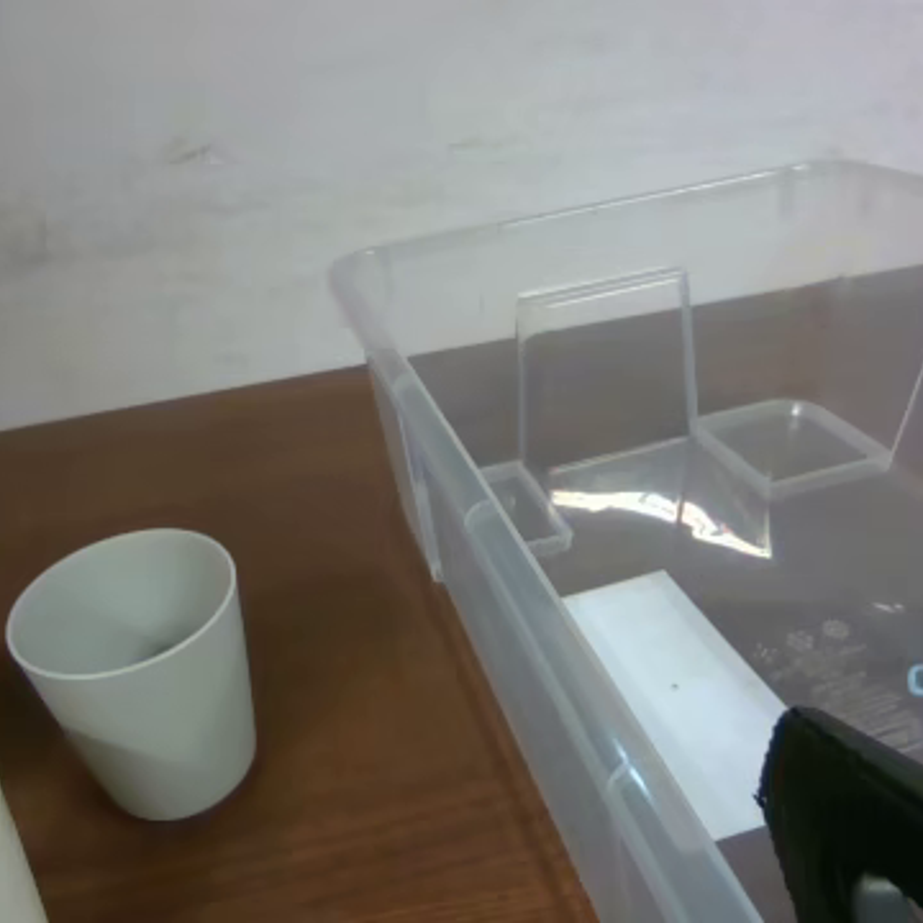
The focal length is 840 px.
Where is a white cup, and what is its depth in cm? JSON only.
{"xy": [126, 616], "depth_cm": 32.1}
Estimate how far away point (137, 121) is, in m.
0.53
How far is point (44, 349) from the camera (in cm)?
59.6
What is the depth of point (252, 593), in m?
0.41
